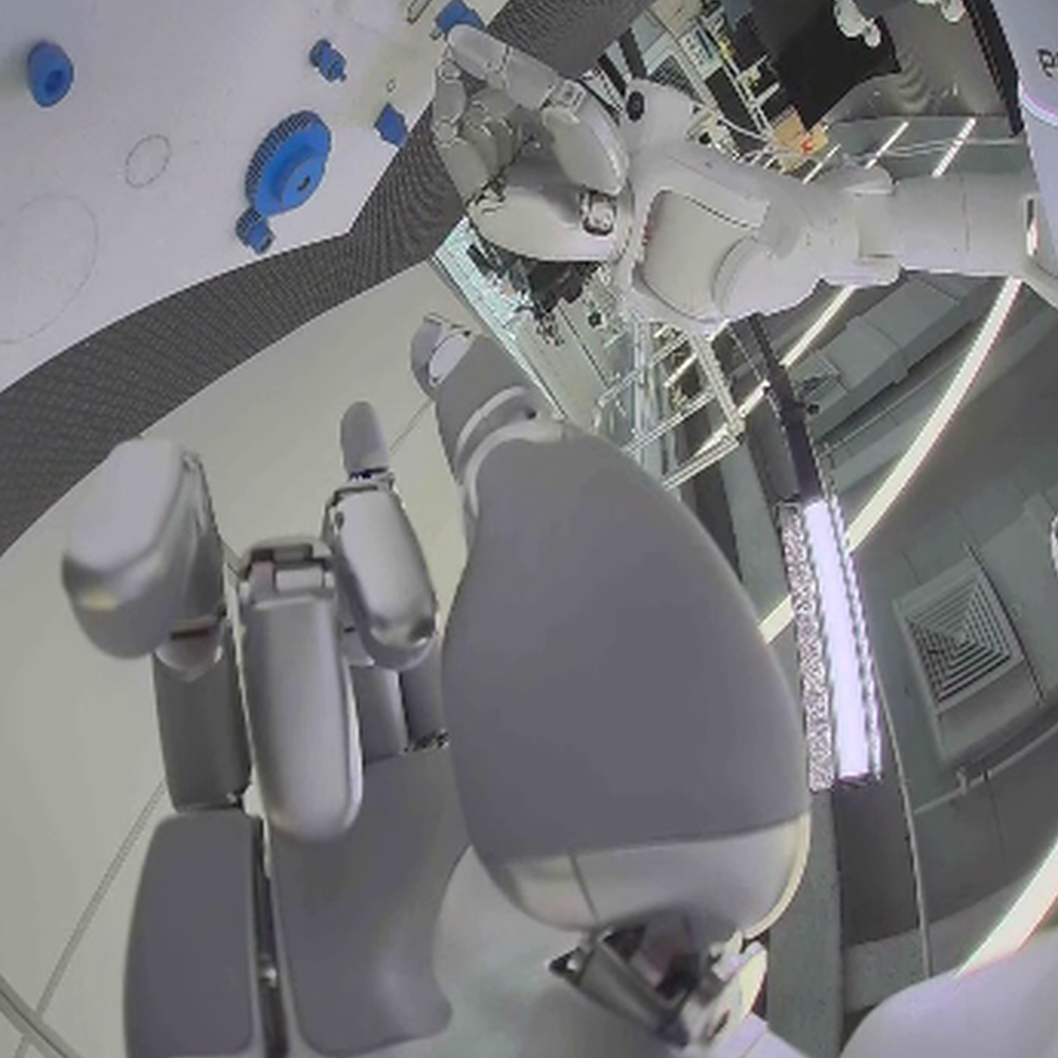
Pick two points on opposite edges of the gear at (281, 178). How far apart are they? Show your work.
Physical size: about 6.1 cm
Edge pixels: (264, 215), (314, 113)
Size in the image = sqrt((314 - 264)^2 + (215 - 113)^2) = 114 px
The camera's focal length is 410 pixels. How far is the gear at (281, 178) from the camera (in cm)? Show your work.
Depth = focal length * physical size / size in the image = 410 * 6.1 / 114 = 21.9 cm
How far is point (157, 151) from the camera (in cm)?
13.1
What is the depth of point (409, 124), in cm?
31.5
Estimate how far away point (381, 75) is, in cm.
22.5
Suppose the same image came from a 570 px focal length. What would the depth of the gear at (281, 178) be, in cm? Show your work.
Depth = focal length * physical size / size in the image = 570 * 6.1 / 114 = 30.5 cm
